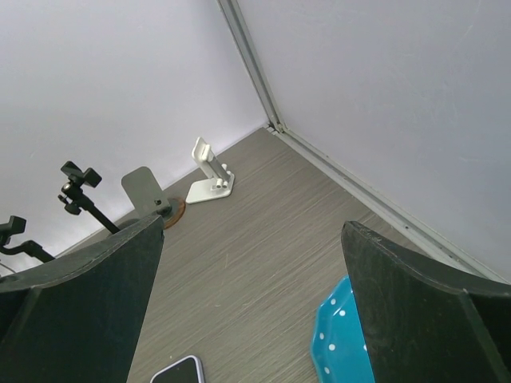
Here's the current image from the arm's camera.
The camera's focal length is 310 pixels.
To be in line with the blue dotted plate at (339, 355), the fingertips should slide 10 cm to the right.
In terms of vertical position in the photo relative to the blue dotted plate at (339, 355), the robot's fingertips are further up.
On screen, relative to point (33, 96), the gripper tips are lower.
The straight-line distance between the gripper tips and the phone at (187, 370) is 35 cm.
